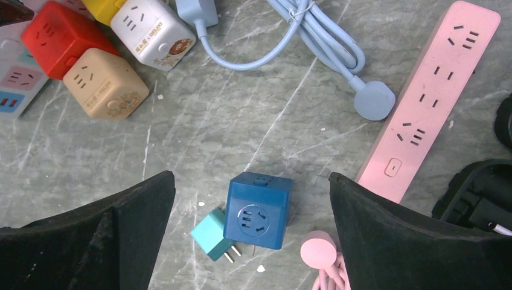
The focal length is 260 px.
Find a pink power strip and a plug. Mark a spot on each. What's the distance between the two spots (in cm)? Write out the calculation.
Pink power strip: pixel (466, 26), depth ≈ 23.7 cm
Plug: pixel (258, 193), depth ≈ 25.0 cm
Difference across the image ≈ 24.5 cm
Depth difference = 25.0 - 23.7 = 1.3 cm
Distance = √(difference across the image² + depth difference²) = √(24.5² + 1.3²) = 24.5 cm
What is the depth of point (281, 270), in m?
0.31
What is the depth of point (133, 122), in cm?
33.8
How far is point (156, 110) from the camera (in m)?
0.33
